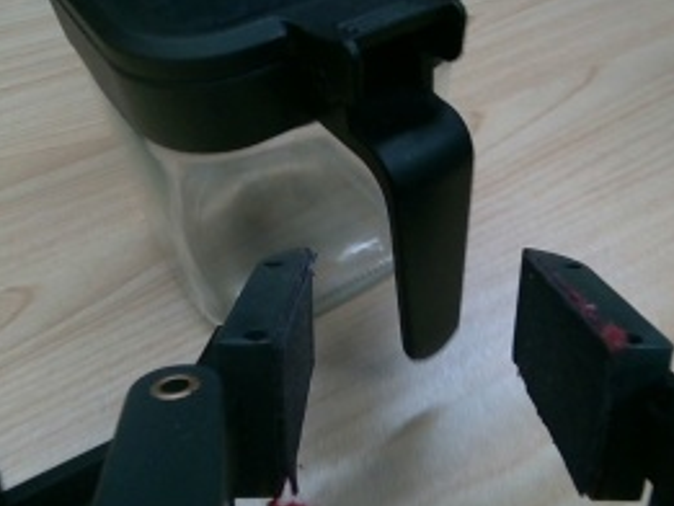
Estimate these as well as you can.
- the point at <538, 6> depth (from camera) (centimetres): 27.2
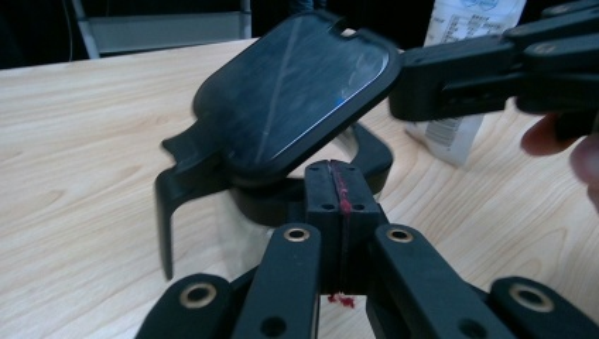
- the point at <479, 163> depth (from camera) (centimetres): 28.2
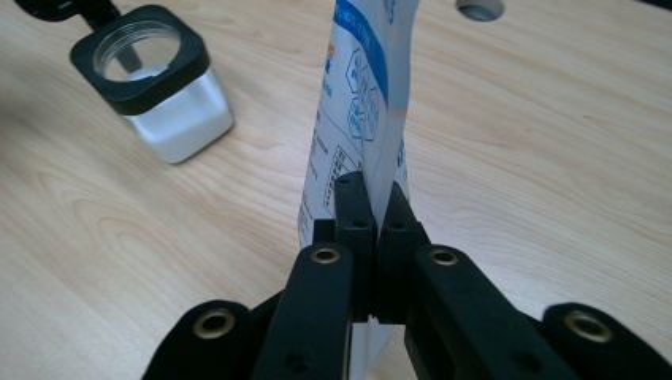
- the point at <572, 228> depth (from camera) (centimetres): 24.5
